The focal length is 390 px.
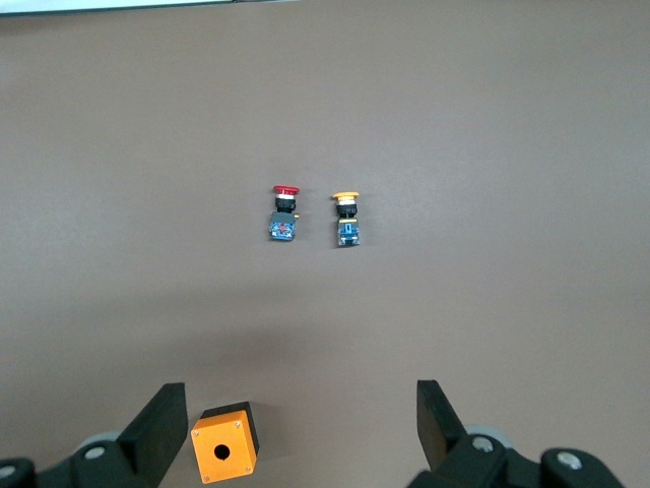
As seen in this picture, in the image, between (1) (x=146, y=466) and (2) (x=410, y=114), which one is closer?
(1) (x=146, y=466)

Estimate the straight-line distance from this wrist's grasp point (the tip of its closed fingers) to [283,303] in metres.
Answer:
0.435

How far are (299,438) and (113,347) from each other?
316 mm

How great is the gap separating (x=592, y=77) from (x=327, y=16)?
41.0 cm

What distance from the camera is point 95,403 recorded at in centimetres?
59.5

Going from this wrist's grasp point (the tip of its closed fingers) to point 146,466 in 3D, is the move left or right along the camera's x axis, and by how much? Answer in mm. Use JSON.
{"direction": "left", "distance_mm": 43}

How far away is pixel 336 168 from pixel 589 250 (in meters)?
0.408

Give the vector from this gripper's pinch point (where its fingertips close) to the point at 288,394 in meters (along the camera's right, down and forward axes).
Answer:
(-0.048, 0.169, 0.436)

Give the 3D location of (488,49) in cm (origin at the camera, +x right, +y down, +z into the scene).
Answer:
(24.0, -29.4, 58.4)

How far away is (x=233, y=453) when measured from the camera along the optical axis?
21.18 inches

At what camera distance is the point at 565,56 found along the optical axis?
1.922ft

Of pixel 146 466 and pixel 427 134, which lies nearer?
pixel 146 466

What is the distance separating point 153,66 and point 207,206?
22.1cm

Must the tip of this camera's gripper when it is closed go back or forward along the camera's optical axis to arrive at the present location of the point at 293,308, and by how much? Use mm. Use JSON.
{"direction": "forward", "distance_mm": 431}

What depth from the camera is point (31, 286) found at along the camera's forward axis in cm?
58.5

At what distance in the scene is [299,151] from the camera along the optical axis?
58.5 cm

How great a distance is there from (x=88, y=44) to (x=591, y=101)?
0.756 m

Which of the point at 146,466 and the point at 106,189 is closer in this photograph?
the point at 146,466

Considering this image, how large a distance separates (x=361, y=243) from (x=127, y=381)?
413 millimetres

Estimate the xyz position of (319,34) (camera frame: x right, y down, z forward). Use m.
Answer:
(-0.012, -0.313, 0.578)

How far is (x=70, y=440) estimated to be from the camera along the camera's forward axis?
1.955 ft

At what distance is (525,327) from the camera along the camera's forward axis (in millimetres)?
603

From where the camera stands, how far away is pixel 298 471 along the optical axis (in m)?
0.606

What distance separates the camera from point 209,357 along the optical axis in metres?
0.595

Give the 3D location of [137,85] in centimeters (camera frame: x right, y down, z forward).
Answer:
(-28.1, -23.6, 57.7)
